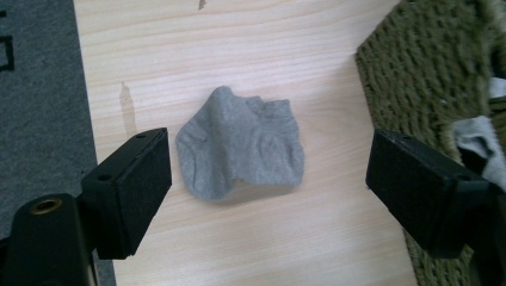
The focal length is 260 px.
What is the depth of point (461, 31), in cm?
14.0
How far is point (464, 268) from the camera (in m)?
0.173
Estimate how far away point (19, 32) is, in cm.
87.2
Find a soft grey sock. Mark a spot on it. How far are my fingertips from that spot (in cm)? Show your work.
Where the fingertips would meet: at (276, 147), depth ≈ 11.2 cm
Soft grey sock: at (238, 144), depth ≈ 21.8 cm
Forward = object depth - fingertip depth = 21.8 - 11.2 = 10.6 cm
Right of the fingertips ≈ -2.2 cm
Down from the fingertips ≈ -0.1 cm
Distance = sqrt(forward^2 + right^2 + down^2) = sqrt(10.6^2 + (-2.2)^2 + (-0.1)^2) = 10.8 cm
